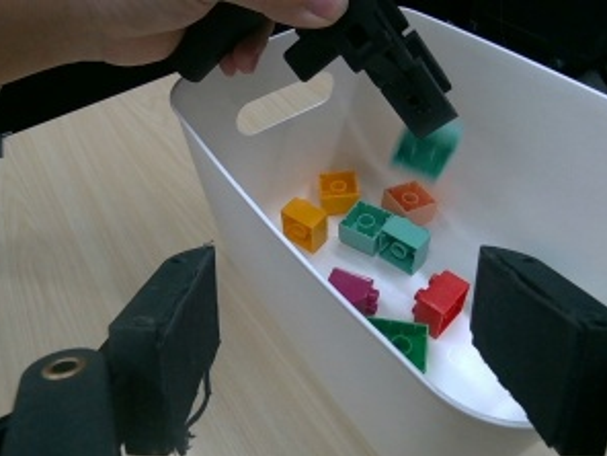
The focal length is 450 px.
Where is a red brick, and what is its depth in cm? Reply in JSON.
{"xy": [441, 302], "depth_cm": 28.0}
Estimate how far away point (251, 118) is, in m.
0.487
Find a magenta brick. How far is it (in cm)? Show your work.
Position in the image: (355, 288)
Edge pixels: (335, 270), (376, 304)
Apparent size = sqrt((376 - 335)^2 + (304 - 270)^2) = 53 px
Physical size ≈ 3.6 cm
Distance = focal length * physical size / apparent size = 450 * 3.6 / 53 = 30.6 cm
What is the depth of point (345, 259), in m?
0.349
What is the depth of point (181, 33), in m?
0.221
